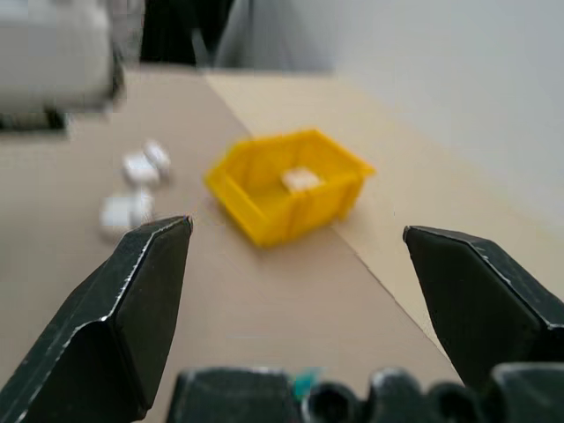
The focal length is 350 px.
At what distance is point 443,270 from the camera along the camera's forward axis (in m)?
0.08

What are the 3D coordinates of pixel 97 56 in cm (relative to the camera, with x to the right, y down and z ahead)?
(-5.8, -4.9, 11.0)

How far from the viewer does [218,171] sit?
0.40m

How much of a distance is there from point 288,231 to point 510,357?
1.060ft

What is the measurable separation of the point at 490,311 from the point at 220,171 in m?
0.35

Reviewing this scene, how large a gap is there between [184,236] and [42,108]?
7.3 centimetres

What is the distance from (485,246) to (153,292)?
0.07 m

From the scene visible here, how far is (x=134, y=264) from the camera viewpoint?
6.5 centimetres

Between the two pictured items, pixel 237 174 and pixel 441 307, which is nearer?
pixel 441 307

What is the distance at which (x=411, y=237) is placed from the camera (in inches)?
3.88

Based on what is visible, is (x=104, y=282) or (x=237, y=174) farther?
(x=237, y=174)

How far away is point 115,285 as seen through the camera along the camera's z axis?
2.39 inches

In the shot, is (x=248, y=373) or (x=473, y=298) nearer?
(x=248, y=373)

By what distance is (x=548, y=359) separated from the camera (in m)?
0.06

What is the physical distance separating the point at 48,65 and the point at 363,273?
356 millimetres

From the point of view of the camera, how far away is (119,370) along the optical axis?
0.06 metres

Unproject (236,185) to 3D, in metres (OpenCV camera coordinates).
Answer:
(-0.045, -0.027, 0.384)

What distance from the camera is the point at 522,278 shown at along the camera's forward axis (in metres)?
0.06

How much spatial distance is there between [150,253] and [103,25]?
0.264 feet

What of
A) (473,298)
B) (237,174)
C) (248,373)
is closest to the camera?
(248,373)

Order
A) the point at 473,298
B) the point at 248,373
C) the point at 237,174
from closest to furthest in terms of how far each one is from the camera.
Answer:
1. the point at 248,373
2. the point at 473,298
3. the point at 237,174

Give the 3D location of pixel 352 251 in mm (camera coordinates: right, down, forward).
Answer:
(90, 51, 423)

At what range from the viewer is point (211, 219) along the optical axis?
41.5 centimetres
